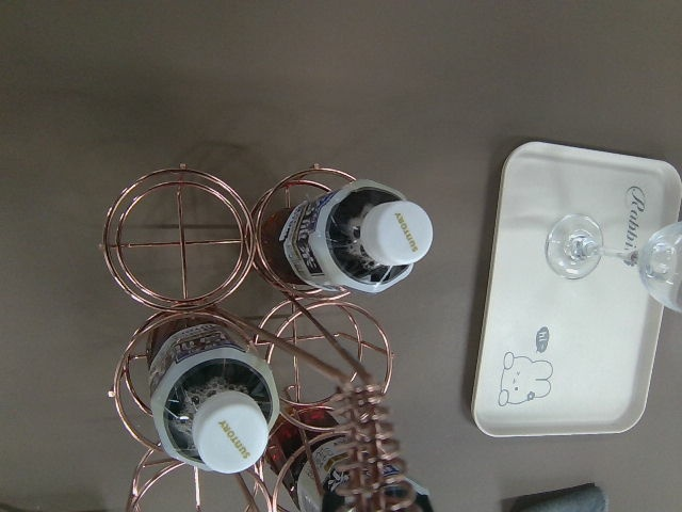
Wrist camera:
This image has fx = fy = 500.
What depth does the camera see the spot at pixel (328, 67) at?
43.7 centimeters

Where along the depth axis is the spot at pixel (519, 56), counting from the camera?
48.0 centimeters

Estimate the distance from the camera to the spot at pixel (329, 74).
43.8 centimeters

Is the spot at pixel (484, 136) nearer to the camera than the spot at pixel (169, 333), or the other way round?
The spot at pixel (169, 333)

